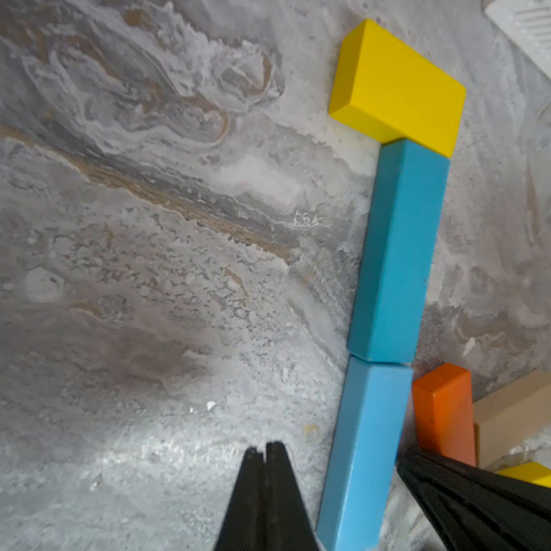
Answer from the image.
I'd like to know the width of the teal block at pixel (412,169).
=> 3.2cm
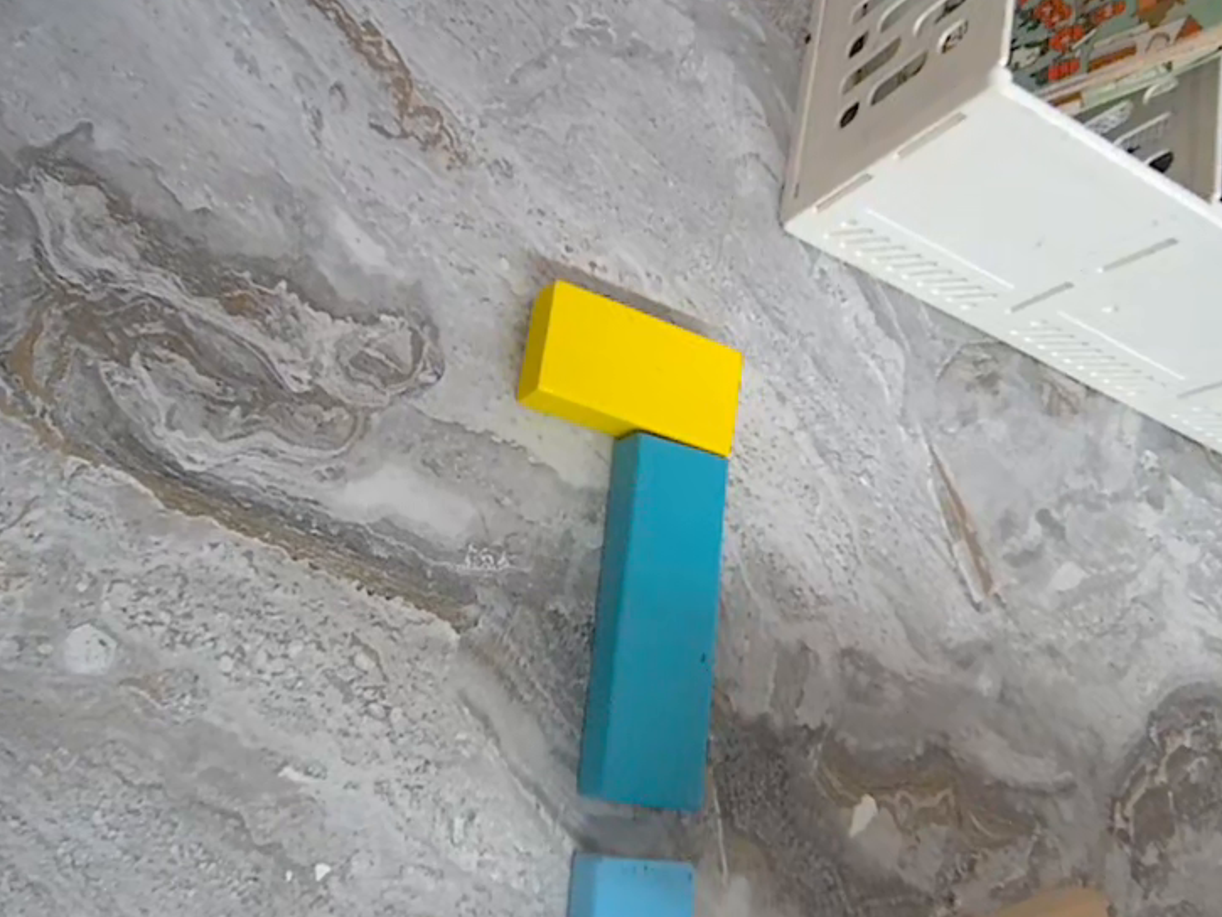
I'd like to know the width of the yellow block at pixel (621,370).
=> 3.2cm
